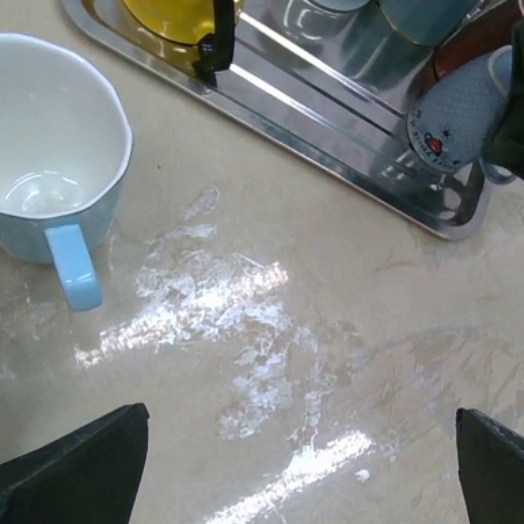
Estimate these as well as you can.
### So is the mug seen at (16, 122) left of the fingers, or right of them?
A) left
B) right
A)

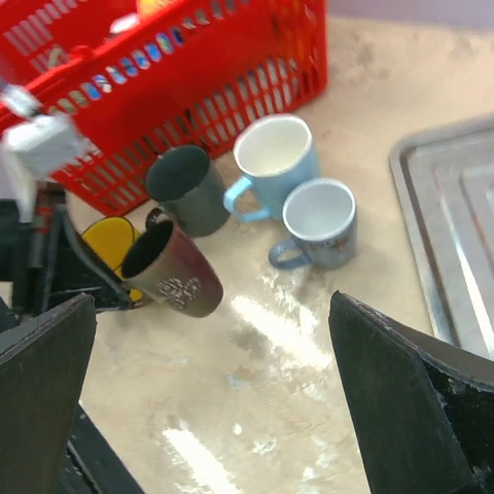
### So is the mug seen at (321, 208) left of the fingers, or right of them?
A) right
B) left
A)

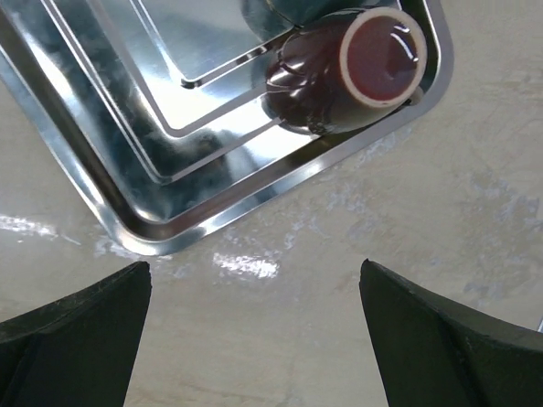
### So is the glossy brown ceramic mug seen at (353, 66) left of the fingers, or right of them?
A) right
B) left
A)

